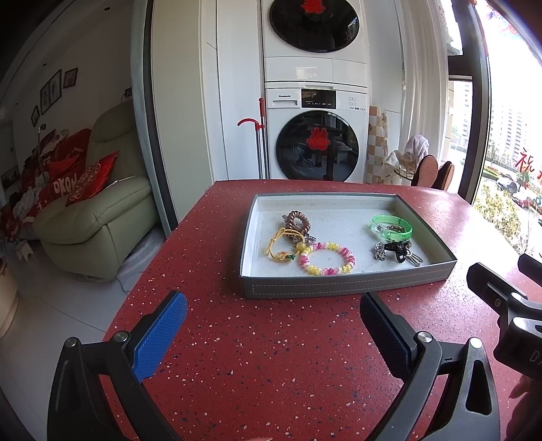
Which one's further back, the spot at pixel [410, 350] or the spot at pixel [431, 293]?
the spot at pixel [431, 293]
What distance separates the spot at pixel [392, 392] from the bare red table at pixel [257, 366]?
about 0.128 m
I'd like the distance from the camera to the spot at pixel [206, 289].
about 0.244 m
